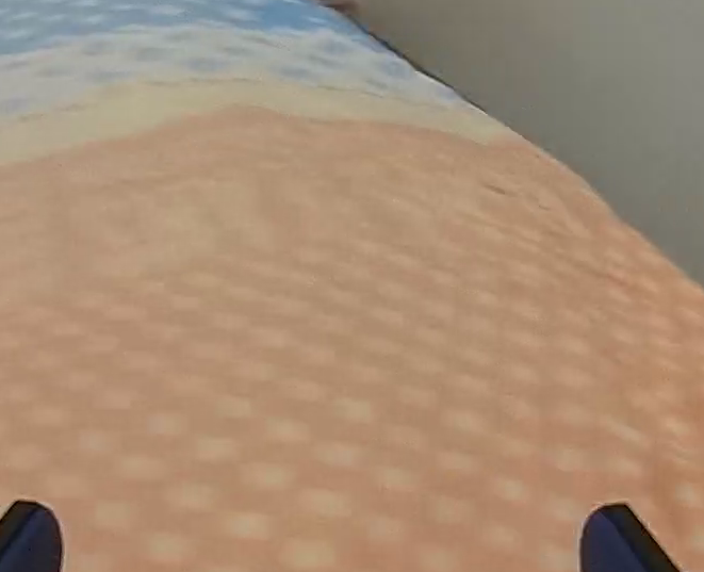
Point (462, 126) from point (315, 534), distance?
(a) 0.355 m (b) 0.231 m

(a) 0.355 m

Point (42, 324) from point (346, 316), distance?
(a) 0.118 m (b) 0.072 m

(a) 0.118 m

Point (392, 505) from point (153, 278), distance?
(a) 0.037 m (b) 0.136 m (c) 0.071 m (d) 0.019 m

(b) 0.136 m

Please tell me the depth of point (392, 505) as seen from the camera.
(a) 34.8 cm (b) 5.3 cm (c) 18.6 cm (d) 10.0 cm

(c) 18.6 cm

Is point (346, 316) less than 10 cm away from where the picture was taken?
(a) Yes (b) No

(b) No

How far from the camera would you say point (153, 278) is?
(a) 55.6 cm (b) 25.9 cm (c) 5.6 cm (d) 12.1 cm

(b) 25.9 cm

